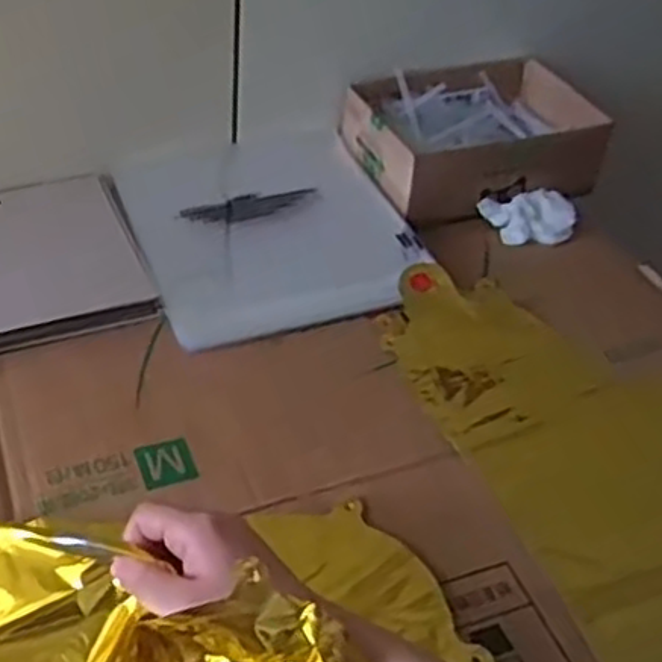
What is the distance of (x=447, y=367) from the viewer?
644mm

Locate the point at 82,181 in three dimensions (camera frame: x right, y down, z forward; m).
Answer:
(-0.205, -0.124, 0.725)

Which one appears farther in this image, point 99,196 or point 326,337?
point 99,196

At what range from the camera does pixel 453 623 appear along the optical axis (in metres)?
0.508

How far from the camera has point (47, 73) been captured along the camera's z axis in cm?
68.0

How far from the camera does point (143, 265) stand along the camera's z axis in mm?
668

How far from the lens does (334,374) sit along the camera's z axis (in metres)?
0.630

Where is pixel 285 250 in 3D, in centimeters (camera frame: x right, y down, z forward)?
(-3.7, -6.4, 71.0)

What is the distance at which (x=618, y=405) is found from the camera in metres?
0.634

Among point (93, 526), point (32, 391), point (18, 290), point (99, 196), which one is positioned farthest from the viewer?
point (99, 196)

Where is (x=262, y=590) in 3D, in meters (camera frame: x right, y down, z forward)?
(-0.033, 0.117, 0.421)

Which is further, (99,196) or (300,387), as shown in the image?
(99,196)

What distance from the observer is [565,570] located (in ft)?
1.805

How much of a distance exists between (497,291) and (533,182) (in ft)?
0.456

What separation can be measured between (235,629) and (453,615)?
0.447 feet

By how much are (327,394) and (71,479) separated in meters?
0.179

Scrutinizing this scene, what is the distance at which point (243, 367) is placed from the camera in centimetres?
62.3

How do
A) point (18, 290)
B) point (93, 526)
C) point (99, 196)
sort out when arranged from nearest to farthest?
1. point (93, 526)
2. point (18, 290)
3. point (99, 196)

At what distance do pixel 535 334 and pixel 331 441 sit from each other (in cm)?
17.2

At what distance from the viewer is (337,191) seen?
0.775 m

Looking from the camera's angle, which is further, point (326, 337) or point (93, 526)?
point (326, 337)

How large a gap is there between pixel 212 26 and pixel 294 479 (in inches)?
14.59

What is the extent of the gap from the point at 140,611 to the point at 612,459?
0.347m
